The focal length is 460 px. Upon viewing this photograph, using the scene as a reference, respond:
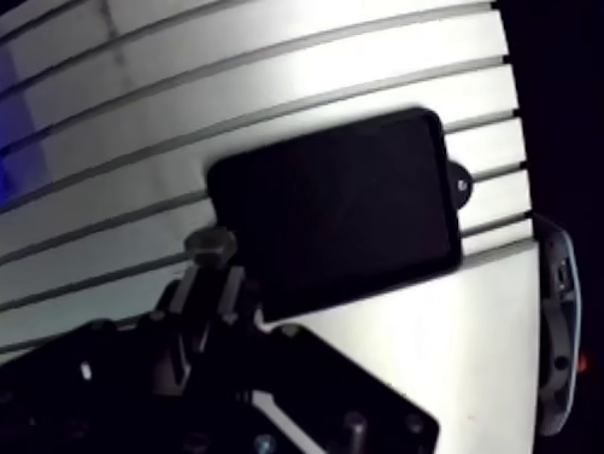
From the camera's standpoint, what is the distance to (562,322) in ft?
1.433

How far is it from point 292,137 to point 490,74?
18.5cm

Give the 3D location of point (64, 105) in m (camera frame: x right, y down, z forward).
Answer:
(-0.210, -0.109, 0.361)

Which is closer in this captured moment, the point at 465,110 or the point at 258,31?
the point at 258,31

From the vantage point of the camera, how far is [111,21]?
340 mm

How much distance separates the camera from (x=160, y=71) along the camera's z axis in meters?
0.358

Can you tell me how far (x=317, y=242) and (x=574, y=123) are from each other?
1271 mm

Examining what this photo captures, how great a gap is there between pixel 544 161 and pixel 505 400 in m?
1.069

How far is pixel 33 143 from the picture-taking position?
37.0 cm

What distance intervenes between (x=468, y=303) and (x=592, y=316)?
1468 millimetres

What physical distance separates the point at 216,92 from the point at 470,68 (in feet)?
0.726

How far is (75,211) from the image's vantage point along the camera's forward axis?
1.287 feet

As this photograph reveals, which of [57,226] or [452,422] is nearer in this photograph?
[57,226]

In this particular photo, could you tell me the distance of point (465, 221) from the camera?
415mm

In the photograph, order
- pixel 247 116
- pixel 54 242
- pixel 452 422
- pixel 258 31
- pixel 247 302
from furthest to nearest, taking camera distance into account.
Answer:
1. pixel 452 422
2. pixel 54 242
3. pixel 247 116
4. pixel 258 31
5. pixel 247 302

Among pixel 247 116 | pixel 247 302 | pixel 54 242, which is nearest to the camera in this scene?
pixel 247 302

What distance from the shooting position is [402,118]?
1.219ft

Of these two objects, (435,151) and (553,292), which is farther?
(553,292)

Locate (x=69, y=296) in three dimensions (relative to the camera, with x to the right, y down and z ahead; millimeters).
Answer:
(-233, 68, 417)

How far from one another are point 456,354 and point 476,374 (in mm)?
42

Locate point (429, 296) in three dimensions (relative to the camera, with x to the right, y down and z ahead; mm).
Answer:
(122, 65, 425)

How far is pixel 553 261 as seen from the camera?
0.421m

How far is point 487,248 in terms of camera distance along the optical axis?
1.393 ft
